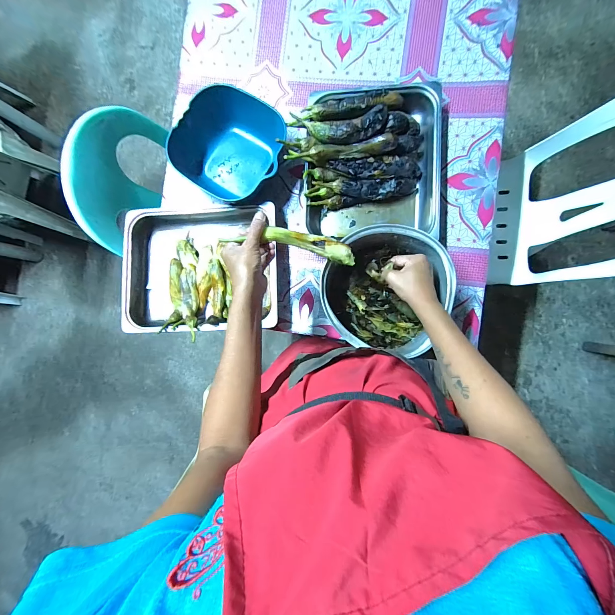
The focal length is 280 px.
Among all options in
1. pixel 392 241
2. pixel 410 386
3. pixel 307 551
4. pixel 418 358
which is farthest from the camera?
pixel 392 241

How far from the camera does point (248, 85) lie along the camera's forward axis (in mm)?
628

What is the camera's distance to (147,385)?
55.86 inches

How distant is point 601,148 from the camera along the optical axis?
1230 mm

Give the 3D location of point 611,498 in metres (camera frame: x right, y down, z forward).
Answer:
(0.934, 0.585, 0.855)

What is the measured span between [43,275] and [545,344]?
2501 millimetres

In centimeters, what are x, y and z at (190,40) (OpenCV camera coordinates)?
(-26.8, -61.2, 63.8)

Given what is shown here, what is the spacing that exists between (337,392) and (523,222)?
896 mm

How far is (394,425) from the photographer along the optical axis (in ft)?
0.816

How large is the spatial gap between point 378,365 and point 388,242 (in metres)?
0.262

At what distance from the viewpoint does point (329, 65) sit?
618 millimetres

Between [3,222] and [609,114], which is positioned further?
[3,222]

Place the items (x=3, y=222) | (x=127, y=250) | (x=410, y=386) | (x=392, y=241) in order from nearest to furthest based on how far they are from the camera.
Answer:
(x=410, y=386) < (x=392, y=241) < (x=127, y=250) < (x=3, y=222)

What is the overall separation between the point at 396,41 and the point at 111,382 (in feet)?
5.765

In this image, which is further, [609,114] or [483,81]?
[609,114]

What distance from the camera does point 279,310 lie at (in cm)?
59.1

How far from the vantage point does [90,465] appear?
58.26 inches

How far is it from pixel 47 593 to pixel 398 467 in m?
0.227

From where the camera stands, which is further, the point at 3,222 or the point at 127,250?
the point at 3,222

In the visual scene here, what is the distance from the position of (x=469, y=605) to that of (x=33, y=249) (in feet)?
6.671

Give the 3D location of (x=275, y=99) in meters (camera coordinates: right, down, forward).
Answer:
(-0.072, -0.466, 0.625)

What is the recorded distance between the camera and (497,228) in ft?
2.926

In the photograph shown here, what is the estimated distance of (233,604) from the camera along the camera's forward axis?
12.1 cm
